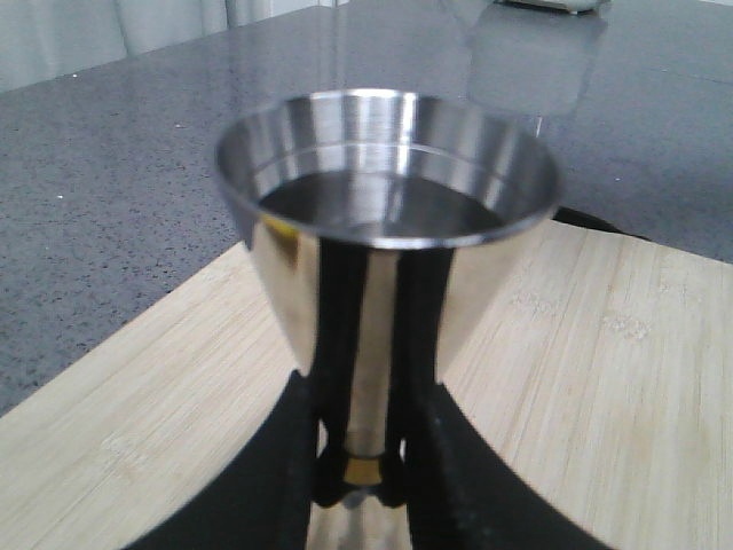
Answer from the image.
farther target (the surface at (463, 262), the surface at (627, 426)) = The surface at (627, 426).
direct distance the surface at (627, 426)–the surface at (433, 520) = 6.9 inches.
d(the surface at (688, 171), the surface at (354, 382)) = 17.8 inches.
depth at the surface at (433, 520) = 2.6 inches.
the surface at (243, 478) vs the surface at (688, 171) nearer camera = The surface at (243, 478).
spatial distance the surface at (347, 509) to the surface at (463, 262) = 1.3 inches.
lens-to-surface at (354, 382) distance = 3.4 inches.
